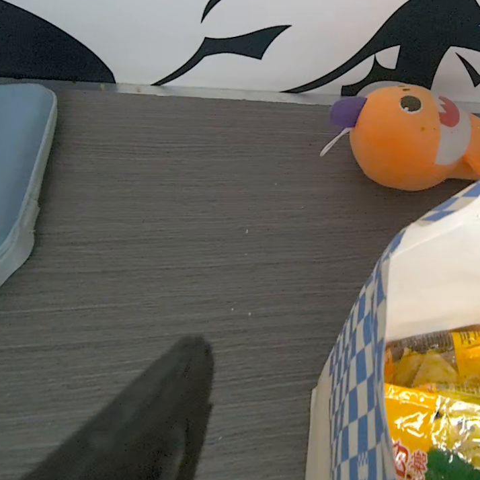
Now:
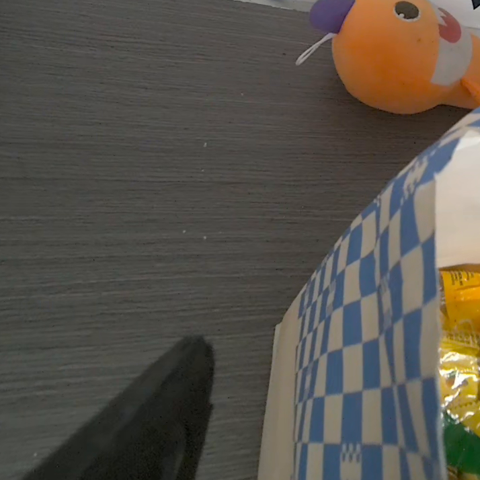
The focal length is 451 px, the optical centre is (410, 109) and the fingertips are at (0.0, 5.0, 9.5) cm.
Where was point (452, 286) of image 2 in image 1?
[462, 345]
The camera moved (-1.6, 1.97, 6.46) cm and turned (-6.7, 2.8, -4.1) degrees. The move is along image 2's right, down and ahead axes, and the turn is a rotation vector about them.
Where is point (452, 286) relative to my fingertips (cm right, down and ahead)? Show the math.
Same point in image 1: (462, 345)
Lens distortion: small
Without the rotation = (462, 345) rotated by (6.7, -2.8, 4.1) degrees = (423, 283)
Parallax in x = 423 − 452 = -29 px
Pixels from centre = 423 − 410 = 13 px
Depth = (focal length × move right − pixels from centre × move ahead) / parallax = (451 × (-1.6) − 13 × 6.46) / (-29) = (-721.6 − 83.98) / (-29) = -805.58 / (-29) = 27.8 cm
Right of the camera ≈ 2.6 cm
Down from the camera ≈ 10.2 cm
From the fingertips = (right, down, depth) − fingertips = (2.6, 10.2, 27.8) − (0.0, 5.0, 9.5) = (2.6, 5.2, 18.3) cm
Is that point where the fingertips would close? no
